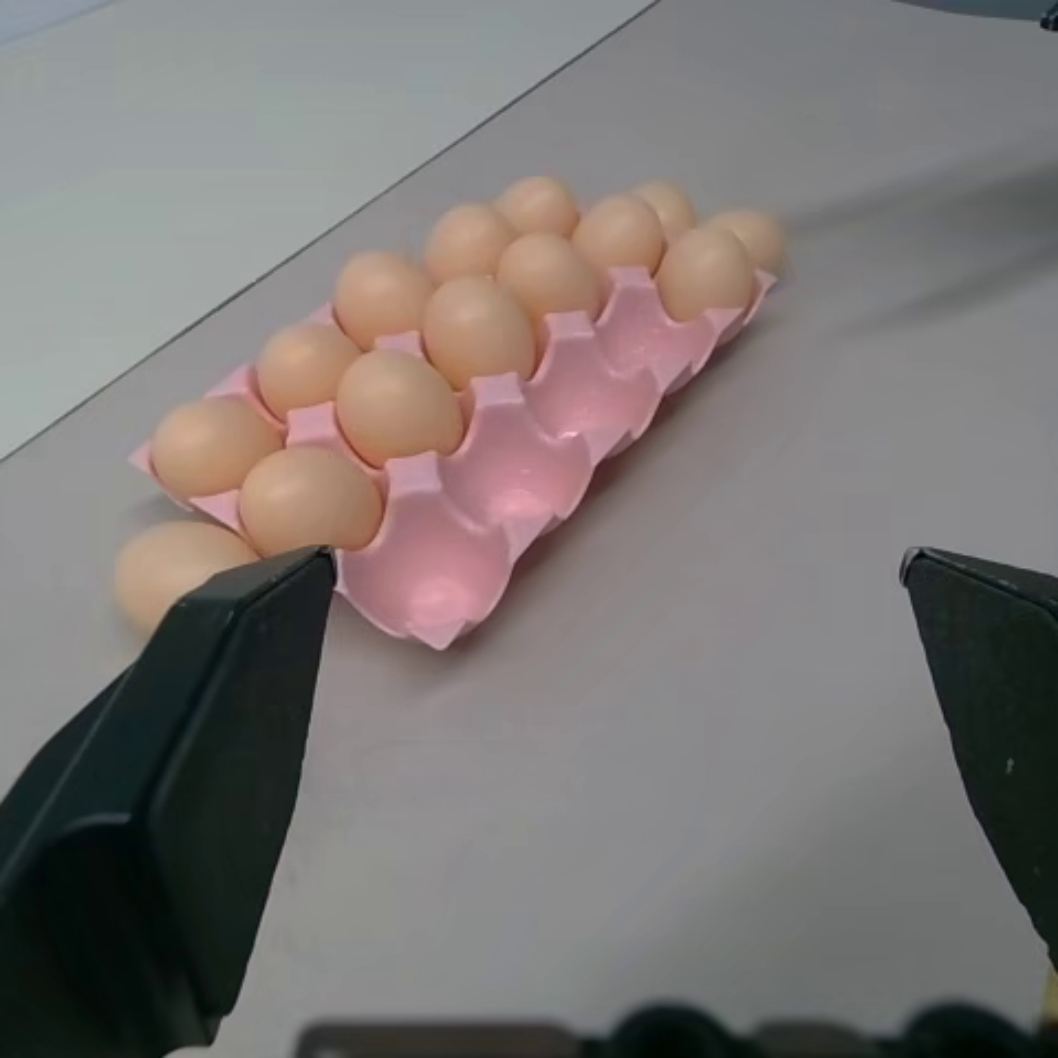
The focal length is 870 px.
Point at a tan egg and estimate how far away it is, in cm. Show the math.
Pixel: (173, 556)
Opposite edges: (118, 601), (223, 529)
Span in pixels = √((223 - 118)² + (601 - 529)²) = 127 px
Actual span ≈ 3.6 cm
Distance from the camera = focal length × actual span / span in pixels = 870 × 3.6 / 127 = 24.7 cm
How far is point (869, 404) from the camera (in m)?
0.342
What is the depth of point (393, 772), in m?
0.240
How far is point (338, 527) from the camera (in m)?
0.261
